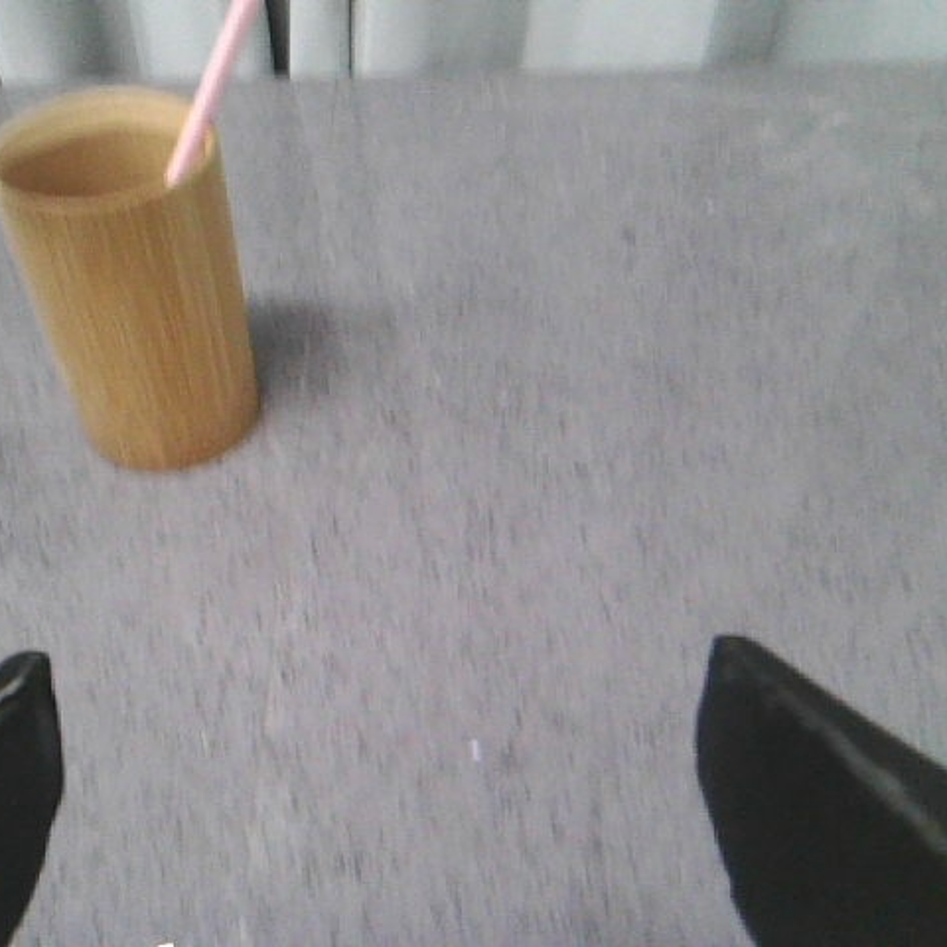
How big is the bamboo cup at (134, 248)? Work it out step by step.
True span ≈ 15.0 cm
Endpoints: (75, 93), (214, 456)
Span in pixels = √((214 − 75)² + (456 − 93)²) = 389 px
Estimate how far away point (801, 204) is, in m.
0.540
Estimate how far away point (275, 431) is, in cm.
42.8
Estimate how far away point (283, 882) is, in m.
0.293
